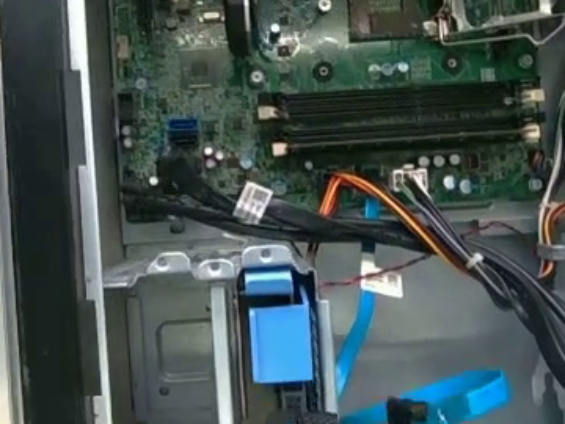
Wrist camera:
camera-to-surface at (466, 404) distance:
0.189 m
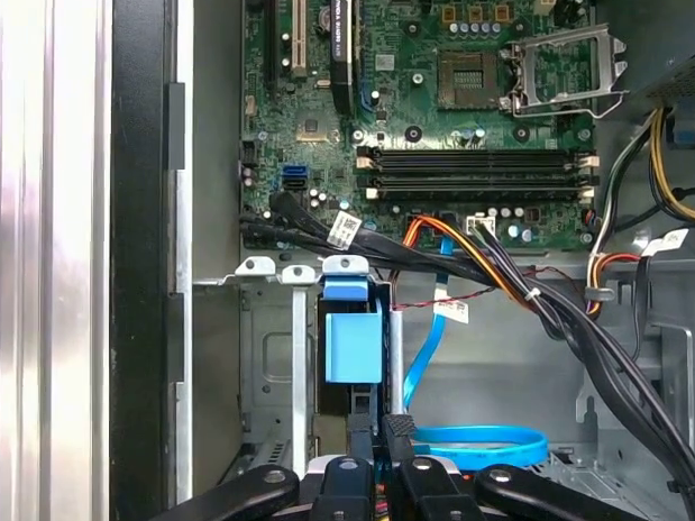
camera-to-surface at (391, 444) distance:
0.136 m
